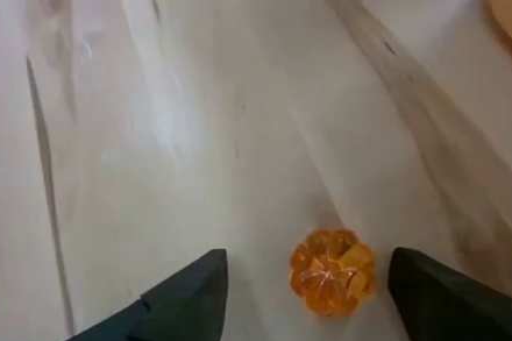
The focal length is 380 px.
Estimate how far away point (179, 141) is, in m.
0.123
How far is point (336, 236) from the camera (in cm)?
10.7
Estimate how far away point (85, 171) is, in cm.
12.1
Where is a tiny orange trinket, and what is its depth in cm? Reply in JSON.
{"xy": [332, 261], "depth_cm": 10.4}
